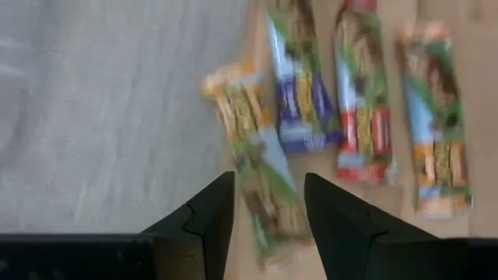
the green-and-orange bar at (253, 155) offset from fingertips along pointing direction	56 millimetres
